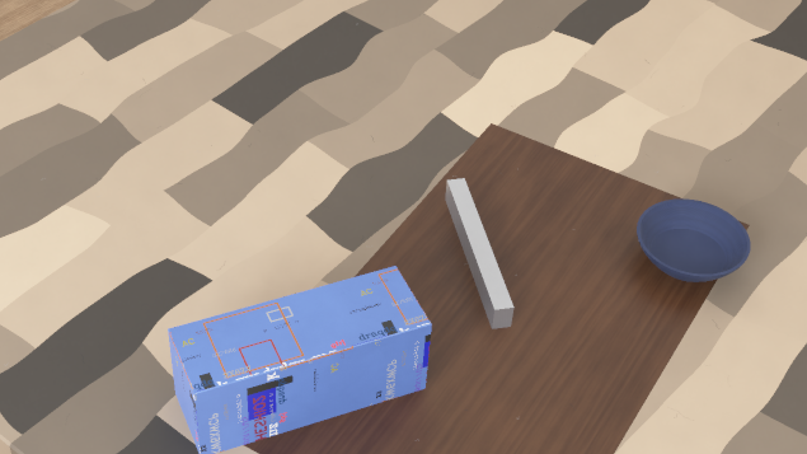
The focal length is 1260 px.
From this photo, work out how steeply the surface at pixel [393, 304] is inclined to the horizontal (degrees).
0
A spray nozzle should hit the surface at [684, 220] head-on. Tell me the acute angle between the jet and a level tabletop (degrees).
40
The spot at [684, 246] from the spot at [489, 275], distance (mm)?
172
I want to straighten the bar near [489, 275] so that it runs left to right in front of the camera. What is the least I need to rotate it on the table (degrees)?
78
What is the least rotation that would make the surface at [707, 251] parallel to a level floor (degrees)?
0
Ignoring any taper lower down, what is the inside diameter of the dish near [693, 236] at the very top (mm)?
83
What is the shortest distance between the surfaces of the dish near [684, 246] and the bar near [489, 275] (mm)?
116
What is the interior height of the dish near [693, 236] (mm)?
19
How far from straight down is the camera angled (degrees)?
47
